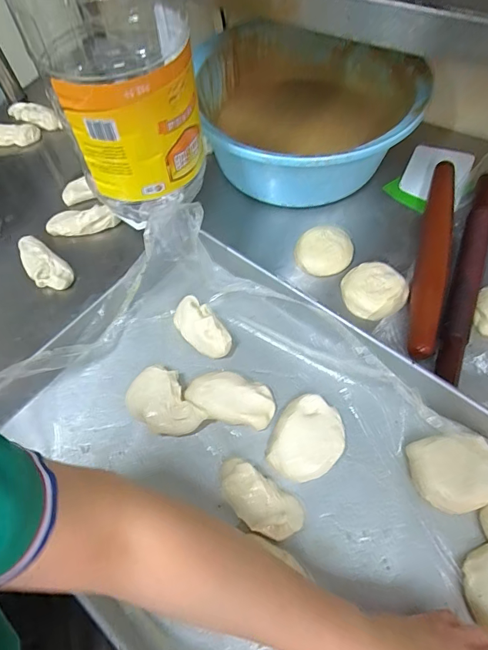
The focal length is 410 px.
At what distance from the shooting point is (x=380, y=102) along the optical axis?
2.202 feet

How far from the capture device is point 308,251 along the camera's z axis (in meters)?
0.583

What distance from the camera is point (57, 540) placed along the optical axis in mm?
246

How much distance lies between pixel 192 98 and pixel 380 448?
439 millimetres

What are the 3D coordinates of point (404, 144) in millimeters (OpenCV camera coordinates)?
(294, -331, 745)

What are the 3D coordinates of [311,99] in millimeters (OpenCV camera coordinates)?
(123, -409, 736)

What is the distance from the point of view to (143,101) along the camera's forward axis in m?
0.388

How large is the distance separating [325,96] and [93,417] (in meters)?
0.660

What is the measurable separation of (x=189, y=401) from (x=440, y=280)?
0.371 m

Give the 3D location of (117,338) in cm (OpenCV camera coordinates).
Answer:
(-17.1, 1.9, 55.3)

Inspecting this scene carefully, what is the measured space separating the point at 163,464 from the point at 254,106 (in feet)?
2.050

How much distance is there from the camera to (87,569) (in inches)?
10.11

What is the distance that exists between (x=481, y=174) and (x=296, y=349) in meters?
0.443

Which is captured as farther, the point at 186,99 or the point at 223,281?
the point at 223,281

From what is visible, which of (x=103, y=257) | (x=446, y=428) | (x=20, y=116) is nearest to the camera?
(x=446, y=428)

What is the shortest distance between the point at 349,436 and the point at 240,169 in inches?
15.22

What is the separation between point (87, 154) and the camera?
1.475ft

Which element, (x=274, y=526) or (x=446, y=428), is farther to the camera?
(x=446, y=428)

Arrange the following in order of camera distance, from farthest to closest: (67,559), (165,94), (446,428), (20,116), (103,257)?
(20,116) → (103,257) → (446,428) → (165,94) → (67,559)

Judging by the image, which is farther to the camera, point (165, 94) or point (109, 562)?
point (165, 94)

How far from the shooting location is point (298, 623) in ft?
0.963

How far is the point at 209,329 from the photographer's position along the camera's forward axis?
520 millimetres

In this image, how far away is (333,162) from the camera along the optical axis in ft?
1.700
